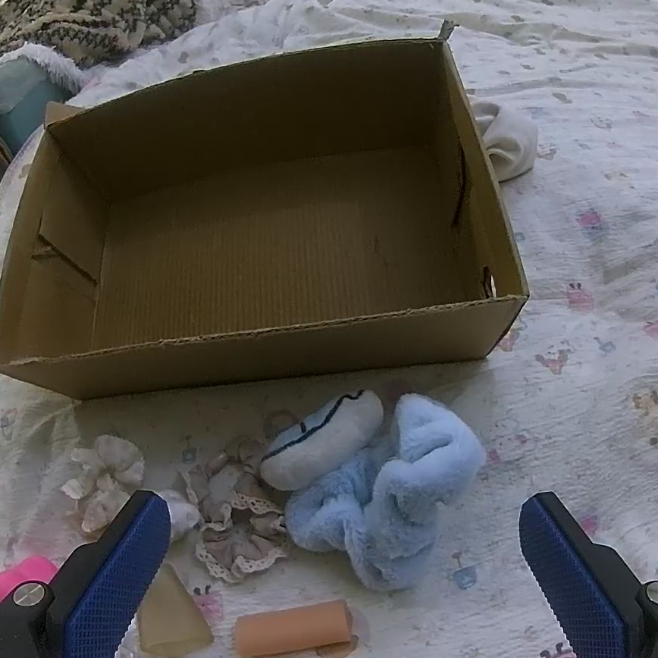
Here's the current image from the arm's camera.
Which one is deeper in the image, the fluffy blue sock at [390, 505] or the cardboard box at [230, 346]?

The cardboard box.

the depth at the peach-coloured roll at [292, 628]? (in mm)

Around 179 mm.

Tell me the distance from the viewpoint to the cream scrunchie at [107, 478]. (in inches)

Around 8.9 in.

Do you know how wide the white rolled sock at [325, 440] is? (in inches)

Around 1.0 in.

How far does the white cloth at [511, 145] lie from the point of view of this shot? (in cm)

Around 32.5 cm.

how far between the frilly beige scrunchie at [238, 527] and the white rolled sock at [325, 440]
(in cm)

Around 6.5 cm.

